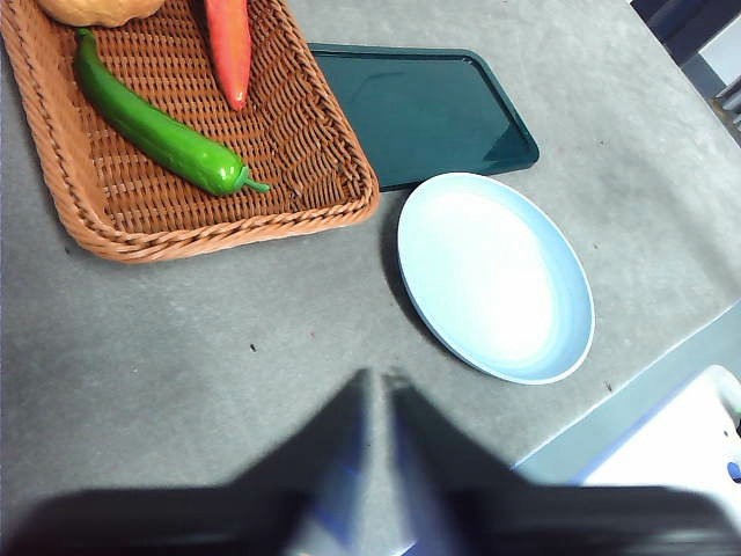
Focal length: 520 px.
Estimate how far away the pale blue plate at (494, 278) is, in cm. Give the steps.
True size: about 19.5 cm
Opposite edges: (420, 186), (569, 372)
Apparent size = sqrt((569 - 420)^2 + (372 - 186)^2) = 238 px
Depth = focal length * true size / apparent size = 520 * 19.5 / 238 = 42.6 cm
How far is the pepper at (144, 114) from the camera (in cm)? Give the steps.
True size: about 13.9 cm
Opposite edges: (75, 57), (235, 191)
Apparent size = sqrt((235 - 75)^2 + (191 - 57)^2) = 209 px
Depth = focal length * true size / apparent size = 520 * 13.9 / 209 = 34.6 cm
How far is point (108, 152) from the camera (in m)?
0.345
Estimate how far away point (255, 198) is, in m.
0.376
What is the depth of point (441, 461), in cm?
8.5
